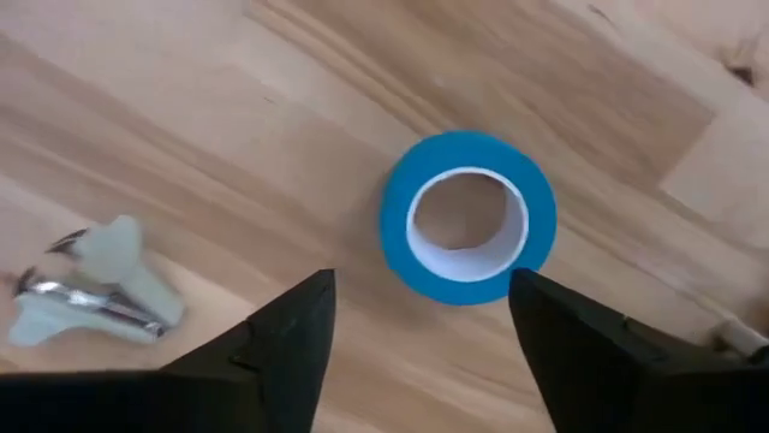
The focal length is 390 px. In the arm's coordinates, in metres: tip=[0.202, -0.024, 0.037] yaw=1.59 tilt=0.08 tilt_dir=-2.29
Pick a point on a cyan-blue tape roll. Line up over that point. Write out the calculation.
Cyan-blue tape roll: pixel (468, 217)
Spot straight below the gripper: (424, 234)
Error right in the image ≈ 0.018 m
Error up in the image ≈ 0.003 m
Image right, in the arm's axes = (cos(yaw), sin(yaw)) = (cos(1.59), sin(1.59)) = (-0.019, 1.000)
Image up, in the arm's axes = (-sin(yaw), cos(yaw)) = (-1.000, -0.019)
Move = error right × image right + error up × image up = 0.018 × (-0.019, 1.000) + 0.003 × (-1.000, -0.019) = (-0.003, 0.018) m
Goal = tip + move = (0.202, -0.024) + (-0.003, 0.018) = (0.199, -0.006) m
Length of the move = √((-0.003)² + 0.018²) = 0.018 m
Lined up before the move (within 0.02 m)? 0.018 < 0.02, so yes
